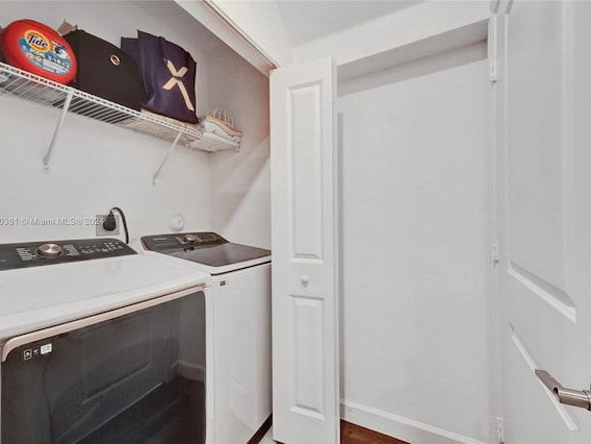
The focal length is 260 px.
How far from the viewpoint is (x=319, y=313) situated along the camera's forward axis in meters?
1.41

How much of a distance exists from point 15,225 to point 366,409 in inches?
82.3

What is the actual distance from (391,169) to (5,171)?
1.87 meters

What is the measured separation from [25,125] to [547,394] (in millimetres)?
2103

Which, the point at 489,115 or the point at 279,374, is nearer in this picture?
the point at 489,115

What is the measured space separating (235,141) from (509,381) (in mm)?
2012

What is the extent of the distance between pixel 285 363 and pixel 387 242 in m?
0.93

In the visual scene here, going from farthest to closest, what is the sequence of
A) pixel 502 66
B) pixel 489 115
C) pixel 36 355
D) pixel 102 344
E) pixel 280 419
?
pixel 280 419, pixel 489 115, pixel 502 66, pixel 102 344, pixel 36 355

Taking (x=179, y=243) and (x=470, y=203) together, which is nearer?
(x=470, y=203)

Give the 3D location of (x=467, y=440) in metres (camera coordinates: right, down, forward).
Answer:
(0.94, 1.18, 1.37)

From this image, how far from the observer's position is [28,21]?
105 centimetres

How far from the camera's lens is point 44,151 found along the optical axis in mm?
1254

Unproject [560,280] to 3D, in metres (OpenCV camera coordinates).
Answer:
(0.57, 0.13, 0.54)

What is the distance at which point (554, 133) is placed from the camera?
57cm

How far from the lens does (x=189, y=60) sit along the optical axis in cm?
168

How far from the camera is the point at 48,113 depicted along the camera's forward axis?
127 cm

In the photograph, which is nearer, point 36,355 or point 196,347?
point 36,355

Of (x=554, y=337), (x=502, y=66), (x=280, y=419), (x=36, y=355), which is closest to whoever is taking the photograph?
(x=554, y=337)

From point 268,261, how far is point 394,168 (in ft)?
3.17

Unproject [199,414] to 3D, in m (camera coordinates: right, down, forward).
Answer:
(-0.41, 0.83, 1.13)

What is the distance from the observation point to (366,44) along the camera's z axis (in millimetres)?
1469

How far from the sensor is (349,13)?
146cm

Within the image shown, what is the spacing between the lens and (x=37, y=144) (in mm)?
1237
